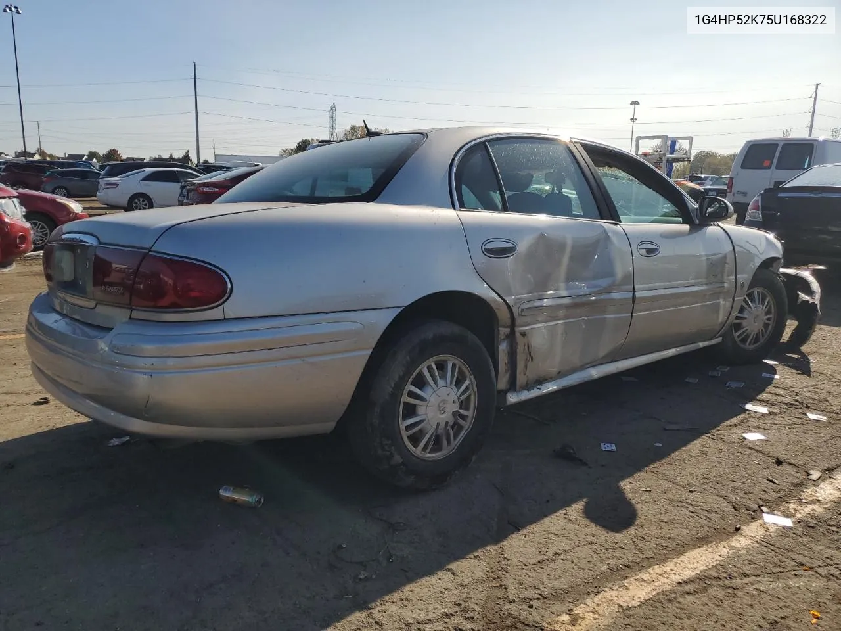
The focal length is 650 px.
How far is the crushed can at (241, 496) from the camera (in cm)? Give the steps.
Endpoints: (218, 490), (263, 502)
Real size ≈ 19.7 cm
Size in pixels = √((263 - 218)² + (502 - 490)²) = 47 px
Distance from the camera = focal length × real size / size in pixels = 650 × 19.7 / 47 = 272.4 cm
